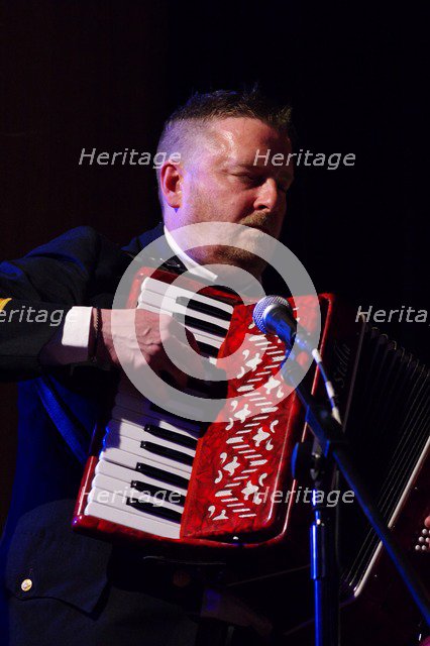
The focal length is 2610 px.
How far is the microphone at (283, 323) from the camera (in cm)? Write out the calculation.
Edge pixels: (266, 296), (289, 351)
Real size parallel to the image plane ≈ 6.5 cm
Size in the image = √((289 − 266)² + (351 − 296)²) = 60 px
Distance = focal length × real size / size in the image = 2610 × 6.5 / 60 = 282.8 cm
